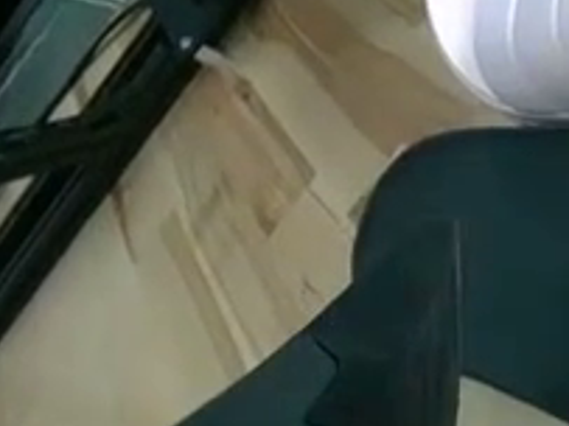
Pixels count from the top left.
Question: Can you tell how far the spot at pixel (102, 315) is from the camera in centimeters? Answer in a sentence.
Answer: I'd estimate 60.0 cm.

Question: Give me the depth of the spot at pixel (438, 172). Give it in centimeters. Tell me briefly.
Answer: Roughly 29.3 cm.

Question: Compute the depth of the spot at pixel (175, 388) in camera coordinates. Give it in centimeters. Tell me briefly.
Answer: Looks like 51.0 cm.

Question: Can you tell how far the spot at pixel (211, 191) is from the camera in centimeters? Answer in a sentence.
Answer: Its depth is about 55.7 cm.

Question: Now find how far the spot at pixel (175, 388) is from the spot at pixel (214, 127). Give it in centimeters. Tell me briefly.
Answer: Approximately 16.1 cm.

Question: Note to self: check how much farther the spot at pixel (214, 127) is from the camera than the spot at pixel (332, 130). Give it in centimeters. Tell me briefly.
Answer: 9.6 cm farther.

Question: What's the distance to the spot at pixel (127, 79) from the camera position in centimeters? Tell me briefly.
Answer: Somewhere near 65.7 cm.

